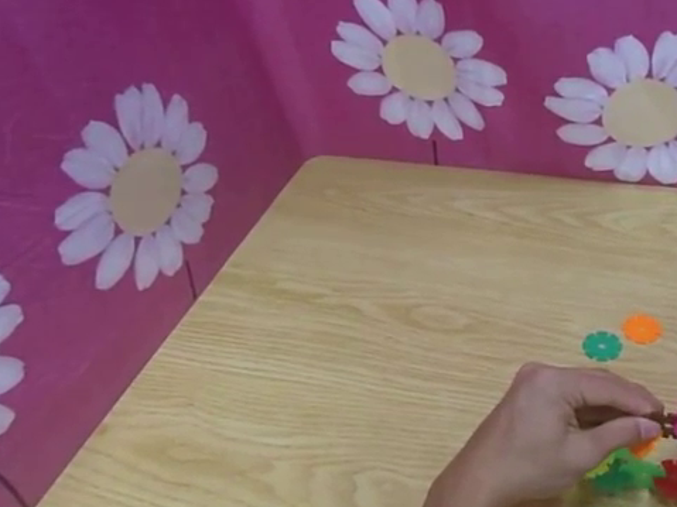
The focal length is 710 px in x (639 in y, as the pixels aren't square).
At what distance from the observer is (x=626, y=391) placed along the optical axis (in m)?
0.41

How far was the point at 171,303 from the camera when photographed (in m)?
0.68

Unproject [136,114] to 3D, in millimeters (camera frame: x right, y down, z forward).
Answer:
(-147, -116, 567)

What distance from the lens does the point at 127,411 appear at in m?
0.64

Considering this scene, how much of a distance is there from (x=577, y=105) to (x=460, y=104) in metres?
0.13

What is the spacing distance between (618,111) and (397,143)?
0.26 m

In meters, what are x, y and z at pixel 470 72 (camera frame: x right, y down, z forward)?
(0.126, -0.195, 0.672)

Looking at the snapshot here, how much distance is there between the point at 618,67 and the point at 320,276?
14.01 inches

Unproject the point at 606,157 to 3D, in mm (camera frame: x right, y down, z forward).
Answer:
(270, -109, 683)

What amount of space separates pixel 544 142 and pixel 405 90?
6.14 inches

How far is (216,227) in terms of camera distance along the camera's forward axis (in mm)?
713

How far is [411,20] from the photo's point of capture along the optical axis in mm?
664

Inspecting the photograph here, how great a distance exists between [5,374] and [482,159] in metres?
0.49

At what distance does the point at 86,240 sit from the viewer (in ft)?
1.80

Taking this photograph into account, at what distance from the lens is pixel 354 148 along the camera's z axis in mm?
824

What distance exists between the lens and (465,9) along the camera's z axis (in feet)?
2.02

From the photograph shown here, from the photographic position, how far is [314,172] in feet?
2.73
